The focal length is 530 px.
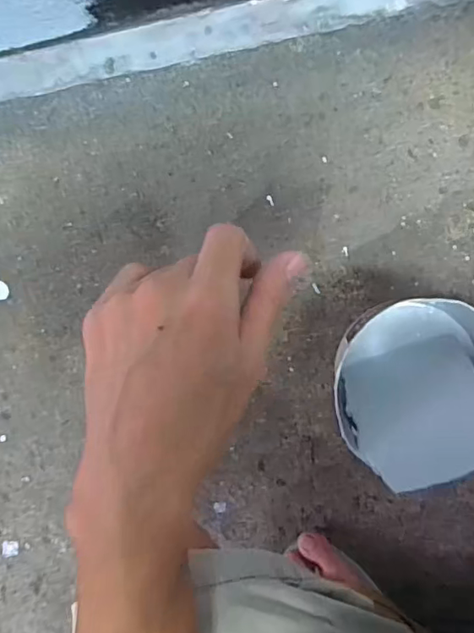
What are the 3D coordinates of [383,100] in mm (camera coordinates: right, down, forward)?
(172, -253, 613)

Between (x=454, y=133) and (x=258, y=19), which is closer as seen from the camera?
(x=454, y=133)

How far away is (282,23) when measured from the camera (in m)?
0.659

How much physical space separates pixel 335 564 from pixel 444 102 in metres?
0.542

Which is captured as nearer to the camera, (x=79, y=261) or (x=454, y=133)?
(x=454, y=133)

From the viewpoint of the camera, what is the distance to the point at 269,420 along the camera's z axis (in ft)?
2.114

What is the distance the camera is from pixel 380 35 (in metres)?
0.614

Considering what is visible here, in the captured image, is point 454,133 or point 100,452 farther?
point 454,133

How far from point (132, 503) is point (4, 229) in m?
0.592

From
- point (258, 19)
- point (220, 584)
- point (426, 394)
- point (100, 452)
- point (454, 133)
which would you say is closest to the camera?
point (100, 452)

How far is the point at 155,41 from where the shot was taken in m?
0.704

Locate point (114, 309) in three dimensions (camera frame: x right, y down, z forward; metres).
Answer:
(-0.051, -0.003, 0.226)

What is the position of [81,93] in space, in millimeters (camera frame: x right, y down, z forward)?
(-196, -282, 687)

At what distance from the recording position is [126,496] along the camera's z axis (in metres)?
0.214

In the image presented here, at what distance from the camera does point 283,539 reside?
640 mm

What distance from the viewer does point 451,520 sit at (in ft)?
1.990

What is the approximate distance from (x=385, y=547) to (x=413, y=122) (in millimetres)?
508

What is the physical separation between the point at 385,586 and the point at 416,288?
1.216 feet

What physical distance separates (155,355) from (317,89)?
517 mm

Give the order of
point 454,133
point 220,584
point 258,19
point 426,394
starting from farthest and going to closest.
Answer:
point 258,19 → point 454,133 → point 426,394 → point 220,584

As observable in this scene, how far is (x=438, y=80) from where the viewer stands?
0.598 meters

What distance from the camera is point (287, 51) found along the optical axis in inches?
24.91

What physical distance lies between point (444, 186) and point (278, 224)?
0.197m
